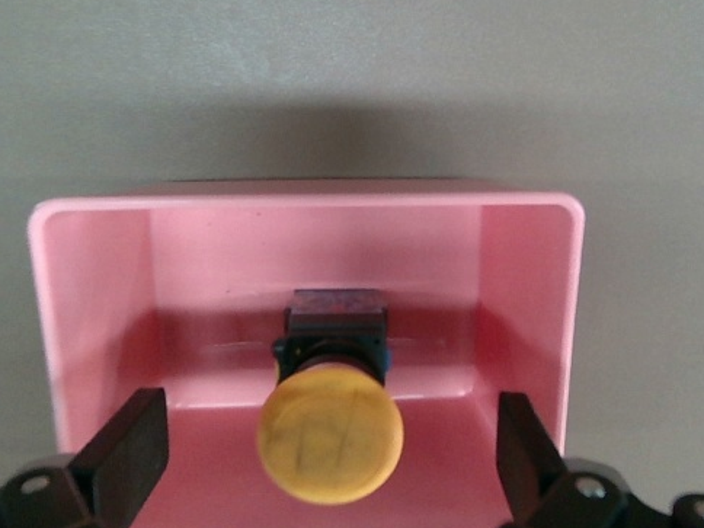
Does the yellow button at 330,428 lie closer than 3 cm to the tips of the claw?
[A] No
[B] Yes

[B] Yes

